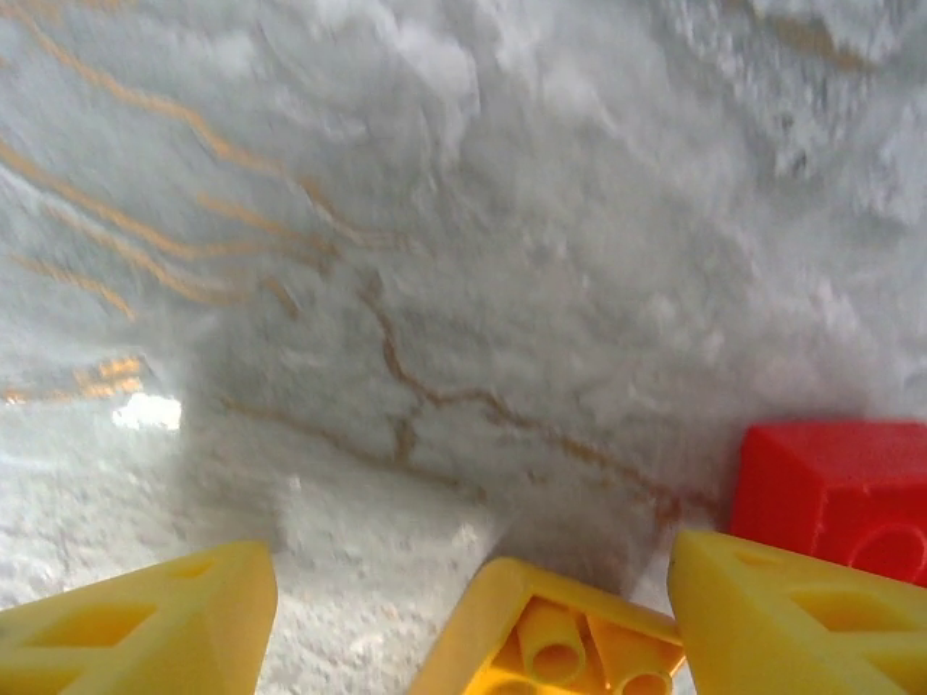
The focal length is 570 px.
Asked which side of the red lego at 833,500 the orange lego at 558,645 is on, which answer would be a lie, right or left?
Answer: right
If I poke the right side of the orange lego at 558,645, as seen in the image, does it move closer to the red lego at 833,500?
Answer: no
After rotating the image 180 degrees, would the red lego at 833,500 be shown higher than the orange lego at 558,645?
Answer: no
